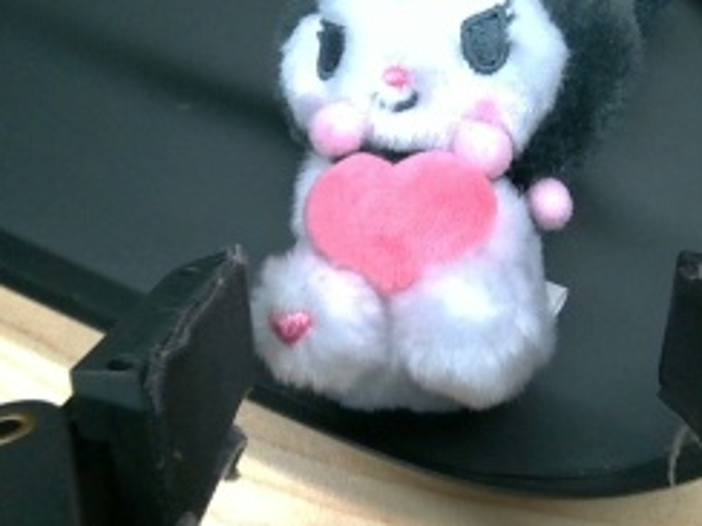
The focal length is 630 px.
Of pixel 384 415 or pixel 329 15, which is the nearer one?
pixel 329 15

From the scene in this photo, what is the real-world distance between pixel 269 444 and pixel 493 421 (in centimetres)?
5.2

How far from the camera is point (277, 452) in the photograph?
0.145 metres

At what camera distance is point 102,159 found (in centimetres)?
17.0

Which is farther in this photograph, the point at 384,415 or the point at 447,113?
the point at 384,415

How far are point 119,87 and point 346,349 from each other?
0.362ft

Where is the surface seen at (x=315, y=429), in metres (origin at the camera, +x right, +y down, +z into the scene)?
(-0.007, 0.035, 0.132)

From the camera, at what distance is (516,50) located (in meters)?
0.109

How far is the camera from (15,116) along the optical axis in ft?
0.583

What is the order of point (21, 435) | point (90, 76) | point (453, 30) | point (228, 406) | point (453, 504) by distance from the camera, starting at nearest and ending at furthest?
point (21, 435) < point (228, 406) < point (453, 30) < point (453, 504) < point (90, 76)

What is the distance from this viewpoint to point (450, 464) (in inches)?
5.37

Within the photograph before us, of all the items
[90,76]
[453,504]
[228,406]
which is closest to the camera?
[228,406]

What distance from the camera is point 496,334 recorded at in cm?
9.5

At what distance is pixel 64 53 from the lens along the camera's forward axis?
181 mm

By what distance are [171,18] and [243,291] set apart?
113 mm

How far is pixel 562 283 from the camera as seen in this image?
14.5 centimetres

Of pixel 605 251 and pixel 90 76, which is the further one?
pixel 90 76

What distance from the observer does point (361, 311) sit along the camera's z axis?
4.21 inches

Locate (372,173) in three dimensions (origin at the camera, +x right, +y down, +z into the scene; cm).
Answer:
(0.4, -1.5, 10.7)

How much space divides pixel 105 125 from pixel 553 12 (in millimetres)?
120

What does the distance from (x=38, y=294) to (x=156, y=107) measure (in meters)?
0.057

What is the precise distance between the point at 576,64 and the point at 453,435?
3.25 inches

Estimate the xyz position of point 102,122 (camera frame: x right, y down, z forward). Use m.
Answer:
(-0.066, -0.038, 0.173)
